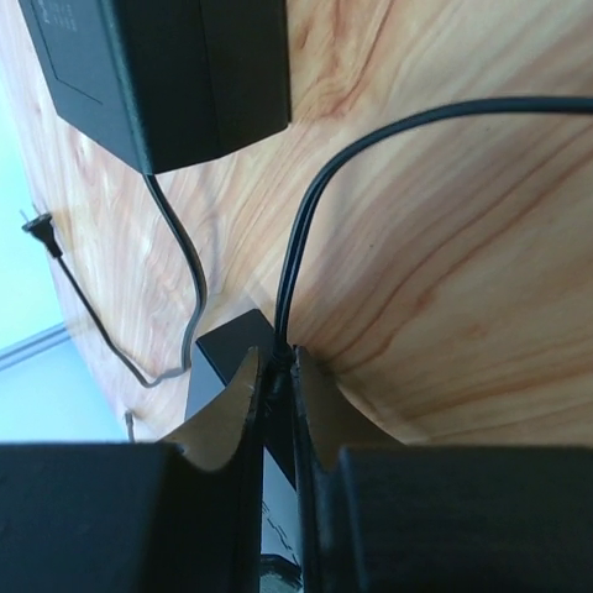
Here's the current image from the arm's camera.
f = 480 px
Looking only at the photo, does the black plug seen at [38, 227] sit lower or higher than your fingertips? higher
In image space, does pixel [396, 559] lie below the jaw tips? yes
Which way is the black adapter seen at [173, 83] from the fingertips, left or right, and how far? left 0.019 m
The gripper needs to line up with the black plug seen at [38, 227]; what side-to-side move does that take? left 0.239 m
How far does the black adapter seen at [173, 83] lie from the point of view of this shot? 0.085 m
